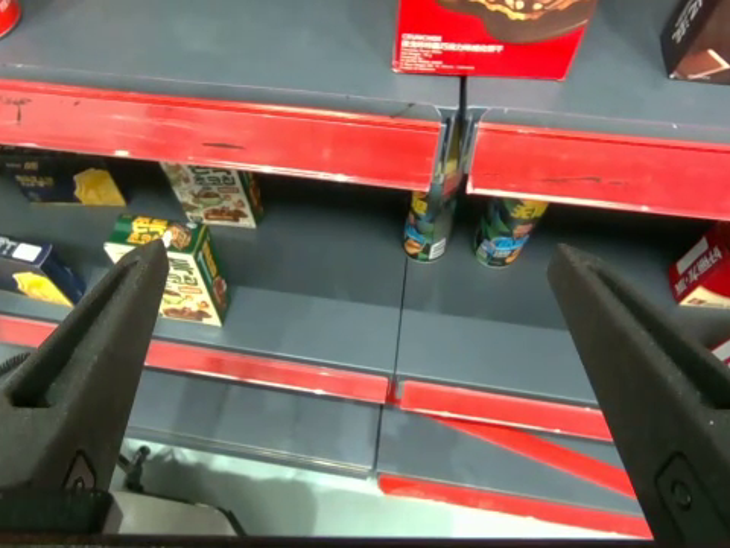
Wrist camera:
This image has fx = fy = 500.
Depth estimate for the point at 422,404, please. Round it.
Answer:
67 cm.
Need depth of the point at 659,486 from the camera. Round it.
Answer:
9 cm.
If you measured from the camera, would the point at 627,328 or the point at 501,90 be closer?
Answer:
The point at 627,328.
